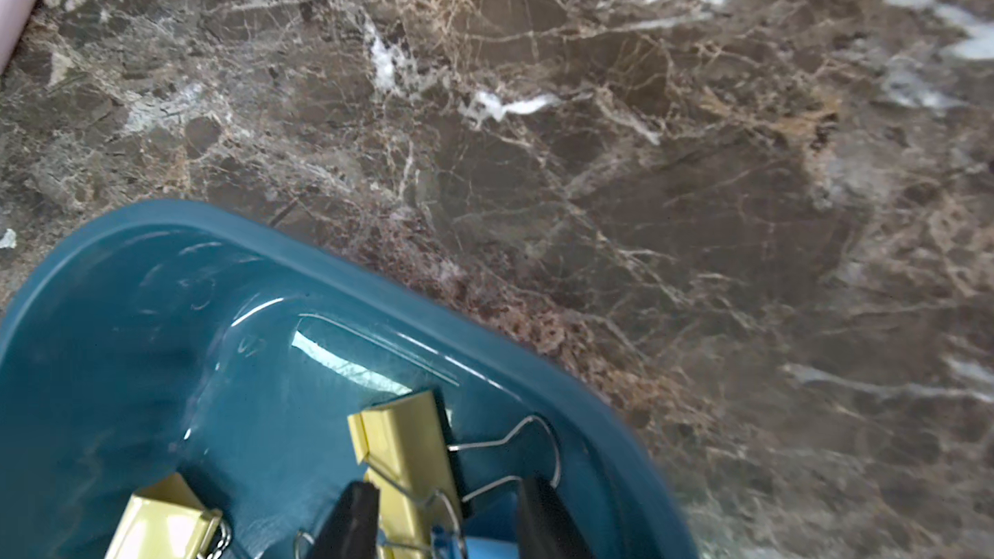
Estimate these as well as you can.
Question: For alignment with the yellow clip @ <168, 525>, how should the TCP move sideways and vertically in the tool frame?
A) 8.7 cm to the right, then 5.1 cm up
B) 8.7 cm to the left, then 5.1 cm down
C) 8.7 cm to the right, then 5.1 cm down
D) 8.7 cm to the left, then 5.1 cm up
Answer: B

Question: How far does the camera sit from the yellow clip @ <168, 525>?
A) 64.6 cm
B) 30.7 cm
C) 14.6 cm
D) 6.9 cm
Answer: C

